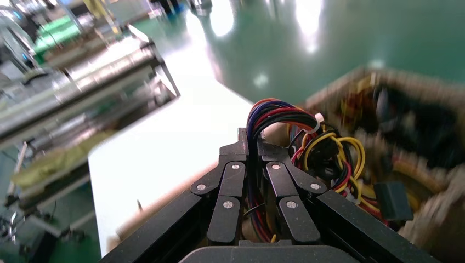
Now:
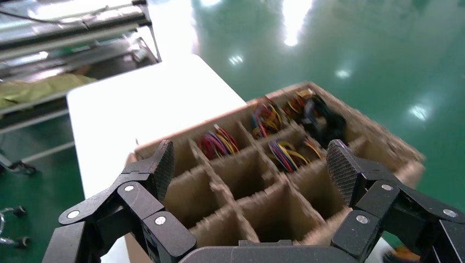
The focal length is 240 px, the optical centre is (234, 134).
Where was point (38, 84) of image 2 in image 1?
[70, 149]
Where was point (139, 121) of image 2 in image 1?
[161, 168]
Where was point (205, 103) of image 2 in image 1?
[231, 132]
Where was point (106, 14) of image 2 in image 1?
[119, 65]
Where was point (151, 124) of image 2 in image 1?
[174, 170]
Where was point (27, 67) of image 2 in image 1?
[66, 134]
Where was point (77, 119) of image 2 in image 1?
[97, 180]
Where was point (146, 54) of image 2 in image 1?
[167, 95]
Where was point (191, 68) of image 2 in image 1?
[210, 97]
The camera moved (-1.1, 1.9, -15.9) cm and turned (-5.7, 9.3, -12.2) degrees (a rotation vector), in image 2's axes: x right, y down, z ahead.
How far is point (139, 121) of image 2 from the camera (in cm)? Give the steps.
In image 1: (161, 168)
Lens distortion: small
Corrected for the turn = (161, 168) rotated by (5.7, -9.3, 12.2) degrees = (113, 124)
Shift in x = 113 − 139 = -26 px
Pixels from centre = 113 − 234 = -121 px
Depth = (focal length × move right − pixels from centre × move ahead) ÷ shift = (240 × (-1.1) − (-121) × (-15.9)) ÷ (-26) = (-264 − 1923.9) ÷ (-26) = -2187.9 ÷ (-26) = 84.2 cm
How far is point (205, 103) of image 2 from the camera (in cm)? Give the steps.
In image 1: (231, 132)
Lens distortion: small
Corrected for the turn = (231, 132) rotated by (5.7, -9.3, 12.2) degrees = (195, 103)
Shift in x = 195 − 205 = -10 px
Pixels from centre = 195 − 234 = -39 px
Depth = (focal length × move right − pixels from centre × move ahead) ÷ shift = (240 × (-1.1) − (-39) × (-15.9)) ÷ (-10) = (-264 − 620.1) ÷ (-10) = -884.1 ÷ (-10) = 88.4 cm
